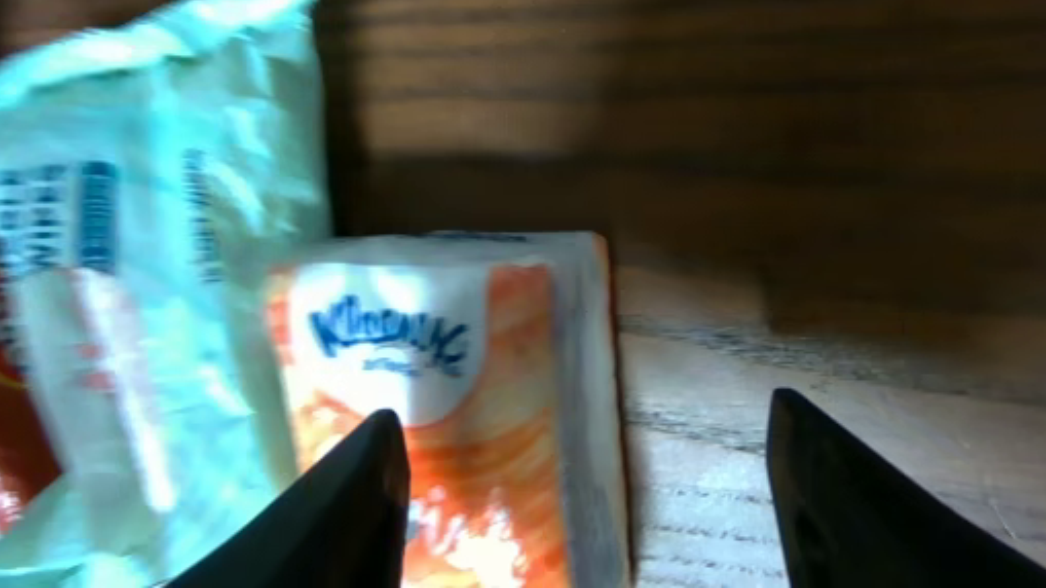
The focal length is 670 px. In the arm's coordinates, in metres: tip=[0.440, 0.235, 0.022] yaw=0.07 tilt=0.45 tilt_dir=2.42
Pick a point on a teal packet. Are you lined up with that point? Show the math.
Teal packet: at (120, 153)
Going straight down, the gripper lands at: (588, 431)
Offset right in the image ~ -0.074 m
Offset up in the image ~ 0.043 m
Image right, in the arm's axes = (cos(yaw), sin(yaw)) = (cos(0.07), sin(0.07)) = (0.998, 0.070)
Image up, in the arm's axes = (-sin(yaw), cos(yaw)) = (-0.070, 0.998)
Move = offset right * image right + offset up * image up = -0.074 * (0.998, 0.070) + 0.043 * (-0.070, 0.998) = (-0.077, 0.038) m
Goal = tip + move = (0.440, 0.235) + (-0.077, 0.038) = (0.363, 0.273) m
Length of the move = sqrt((-0.077)**2 + 0.038**2) = 0.086 m
Lined up (within 0.02 m)? 0.086 >= 0.02, so no
